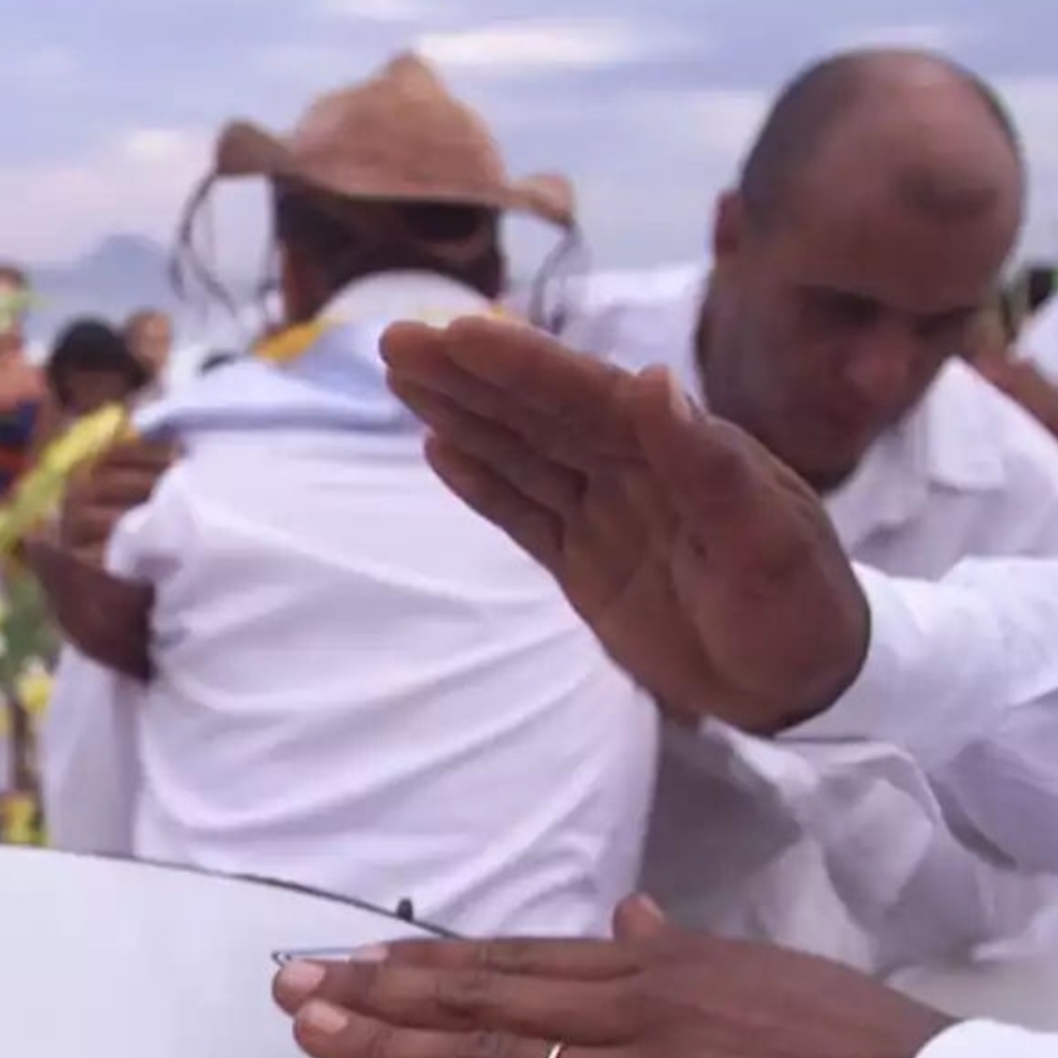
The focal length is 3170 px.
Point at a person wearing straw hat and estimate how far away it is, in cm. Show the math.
Position in the image: (351, 577)
Edge pixels: (331, 98), (366, 895)
Size in pixels = √((366 − 331)² + (895 − 98)²) = 798 px
Physical size ≈ 78.6 cm
Depth = focal length × physical size / size in pixels = 3170 × 78.6 / 798 = 312.2 cm
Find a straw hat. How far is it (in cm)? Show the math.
Position in the image: (392, 149)
Edge pixels: (226, 127), (570, 182)
Size in pixels = √((570 − 226)² + (182 − 127)²) = 348 px
Physical size ≈ 36.5 cm
Depth = focal length × physical size / size in pixels = 3170 × 36.5 / 348 = 332.5 cm
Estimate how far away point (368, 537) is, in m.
3.095
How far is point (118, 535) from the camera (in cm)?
322.8
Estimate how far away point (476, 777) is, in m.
3.010
